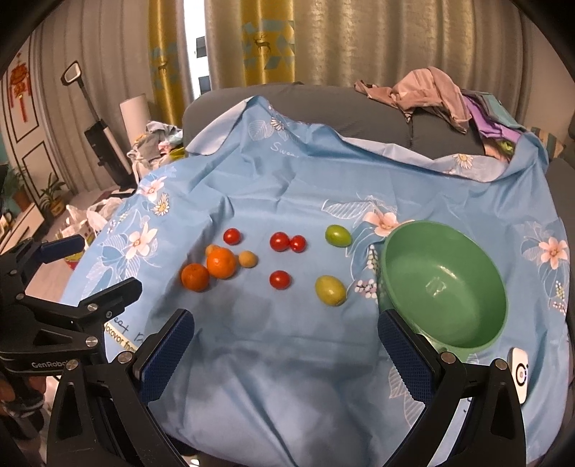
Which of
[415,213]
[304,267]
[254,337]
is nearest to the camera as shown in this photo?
[254,337]

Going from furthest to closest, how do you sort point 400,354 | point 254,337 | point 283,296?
point 283,296 → point 254,337 → point 400,354

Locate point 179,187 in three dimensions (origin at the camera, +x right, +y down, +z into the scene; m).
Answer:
(-0.263, -0.145, 0.485)

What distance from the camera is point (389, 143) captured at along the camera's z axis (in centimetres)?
54.9

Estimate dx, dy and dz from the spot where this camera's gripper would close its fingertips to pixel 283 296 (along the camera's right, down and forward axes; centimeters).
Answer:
(-0.6, 3.3, 17.4)

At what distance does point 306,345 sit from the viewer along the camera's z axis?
231 mm

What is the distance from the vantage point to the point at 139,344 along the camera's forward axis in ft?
0.776

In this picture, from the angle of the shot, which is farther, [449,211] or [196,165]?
[196,165]

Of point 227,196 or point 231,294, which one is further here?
point 227,196

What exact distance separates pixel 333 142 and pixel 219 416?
0.648m

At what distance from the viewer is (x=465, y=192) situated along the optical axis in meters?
0.425

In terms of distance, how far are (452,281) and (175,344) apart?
0.380m

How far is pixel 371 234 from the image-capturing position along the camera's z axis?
330 mm

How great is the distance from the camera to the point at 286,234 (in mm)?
389

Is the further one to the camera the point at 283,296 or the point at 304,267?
the point at 304,267

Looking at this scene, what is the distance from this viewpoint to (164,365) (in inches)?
2.79

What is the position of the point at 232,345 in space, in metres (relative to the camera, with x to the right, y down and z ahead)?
(-0.064, 0.117, 0.240)

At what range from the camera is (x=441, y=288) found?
11.19 inches

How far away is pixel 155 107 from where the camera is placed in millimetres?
954

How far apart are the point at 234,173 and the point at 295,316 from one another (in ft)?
1.329

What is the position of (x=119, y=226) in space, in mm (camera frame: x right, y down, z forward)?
(-395, -46, 414)

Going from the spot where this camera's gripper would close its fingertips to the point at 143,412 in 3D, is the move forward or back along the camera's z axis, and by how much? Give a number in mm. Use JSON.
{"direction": "back", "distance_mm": 91}

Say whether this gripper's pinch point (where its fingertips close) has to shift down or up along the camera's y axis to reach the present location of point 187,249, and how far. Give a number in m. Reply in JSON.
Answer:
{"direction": "up", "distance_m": 0.032}

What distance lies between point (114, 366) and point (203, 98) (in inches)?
33.52

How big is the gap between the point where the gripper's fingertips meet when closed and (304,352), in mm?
126

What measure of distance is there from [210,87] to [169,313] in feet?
3.492

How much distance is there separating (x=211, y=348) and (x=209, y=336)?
18 mm
